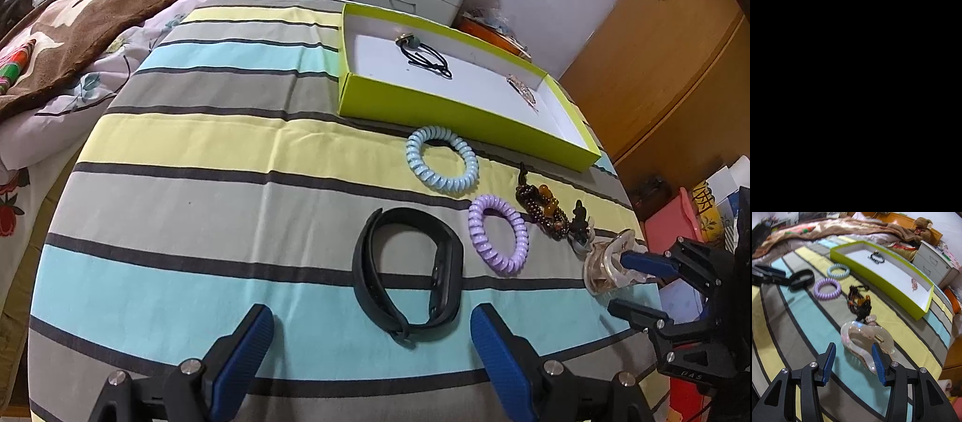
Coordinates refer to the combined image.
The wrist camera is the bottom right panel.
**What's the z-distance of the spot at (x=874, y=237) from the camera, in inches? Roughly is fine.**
22 inches.

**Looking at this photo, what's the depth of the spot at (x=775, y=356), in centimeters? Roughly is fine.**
Roughly 11 centimeters.

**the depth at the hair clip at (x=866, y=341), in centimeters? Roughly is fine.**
Estimated at 13 centimeters.

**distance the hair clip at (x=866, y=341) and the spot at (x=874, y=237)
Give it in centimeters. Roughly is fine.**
roughly 76 centimeters

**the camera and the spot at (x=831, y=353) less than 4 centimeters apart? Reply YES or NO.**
NO.

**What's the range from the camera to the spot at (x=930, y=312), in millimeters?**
Its depth is about 204 millimeters.

